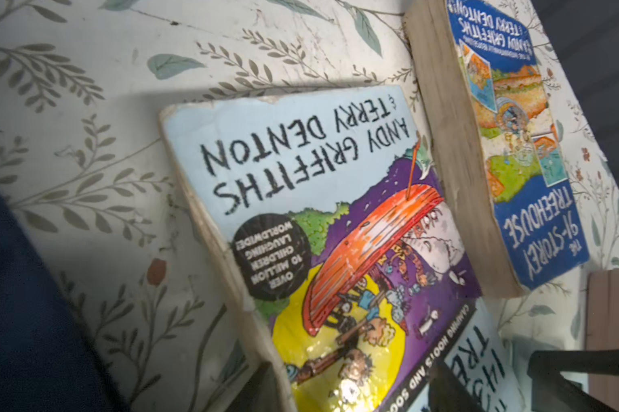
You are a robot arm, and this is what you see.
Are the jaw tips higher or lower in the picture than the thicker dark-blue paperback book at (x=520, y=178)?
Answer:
lower
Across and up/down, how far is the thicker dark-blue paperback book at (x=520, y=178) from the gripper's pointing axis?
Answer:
right by 12.1 cm, then up by 2.7 cm
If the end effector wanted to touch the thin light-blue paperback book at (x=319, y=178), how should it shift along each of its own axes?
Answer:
left by 1.2 cm, then up by 4.8 cm, then forward by 5.5 cm
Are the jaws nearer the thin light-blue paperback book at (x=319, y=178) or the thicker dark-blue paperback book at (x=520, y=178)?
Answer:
the thin light-blue paperback book
